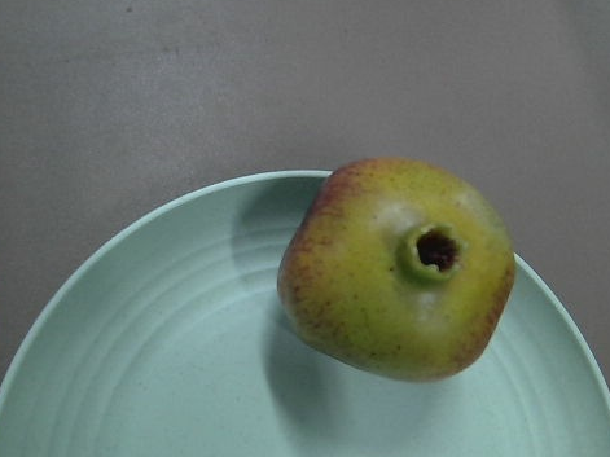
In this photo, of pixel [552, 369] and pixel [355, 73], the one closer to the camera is pixel [552, 369].
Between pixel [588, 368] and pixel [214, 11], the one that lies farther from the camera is pixel [214, 11].
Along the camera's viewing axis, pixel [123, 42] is 0.260 meters out.
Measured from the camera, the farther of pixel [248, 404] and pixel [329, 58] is pixel [329, 58].
